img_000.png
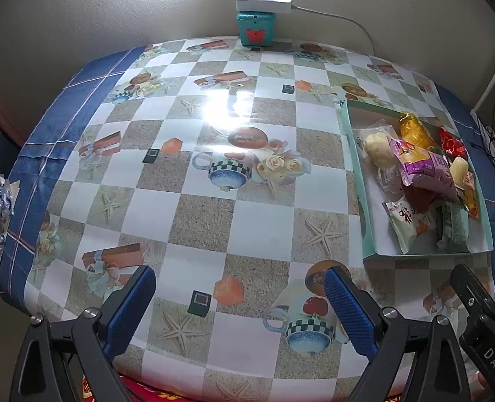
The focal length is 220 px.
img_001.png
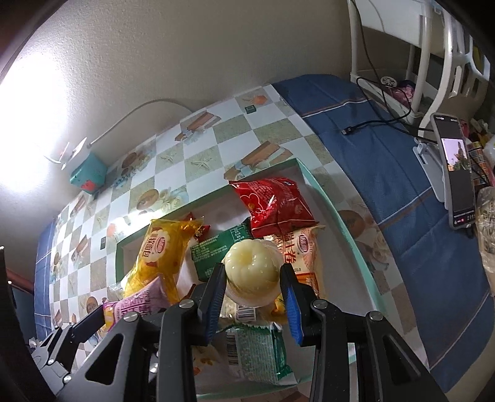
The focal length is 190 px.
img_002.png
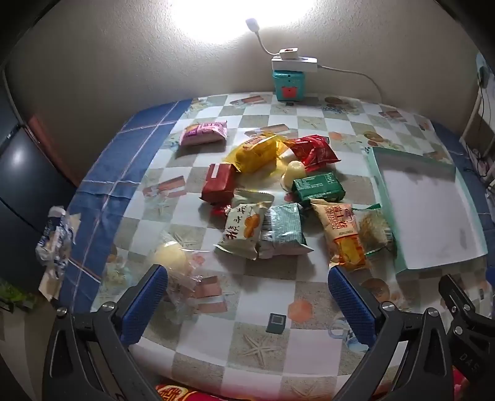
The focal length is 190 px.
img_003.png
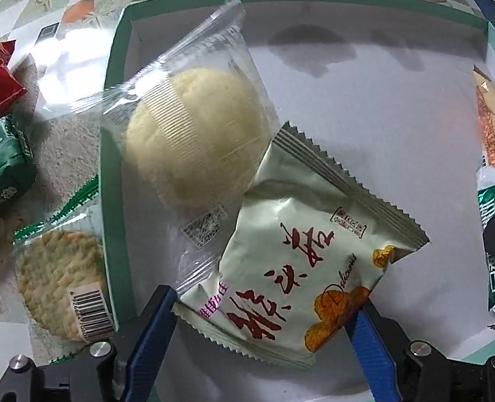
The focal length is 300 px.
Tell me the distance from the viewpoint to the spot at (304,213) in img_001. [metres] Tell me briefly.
It's about 0.186 meters away.
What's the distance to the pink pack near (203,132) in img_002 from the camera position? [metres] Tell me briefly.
0.350 meters.
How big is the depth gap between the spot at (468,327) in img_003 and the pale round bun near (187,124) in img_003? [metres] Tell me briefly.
by 0.023 meters
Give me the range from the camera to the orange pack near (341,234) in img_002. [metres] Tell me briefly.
The camera is 0.203 meters from the orange pack near (341,234) in img_002.
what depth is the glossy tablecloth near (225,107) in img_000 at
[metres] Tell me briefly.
Approximately 0.305 meters.
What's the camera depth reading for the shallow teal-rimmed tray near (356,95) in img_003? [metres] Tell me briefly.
Maybe 0.157 meters.
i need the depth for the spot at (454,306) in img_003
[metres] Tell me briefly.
It's 0.127 meters away.
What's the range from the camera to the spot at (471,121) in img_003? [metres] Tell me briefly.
Depth: 0.158 meters.
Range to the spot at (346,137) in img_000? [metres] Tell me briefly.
Looks like 0.278 meters.
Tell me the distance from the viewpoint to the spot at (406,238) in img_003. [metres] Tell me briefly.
Roughly 0.094 meters.
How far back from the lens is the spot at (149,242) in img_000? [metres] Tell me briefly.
It's about 0.220 meters away.
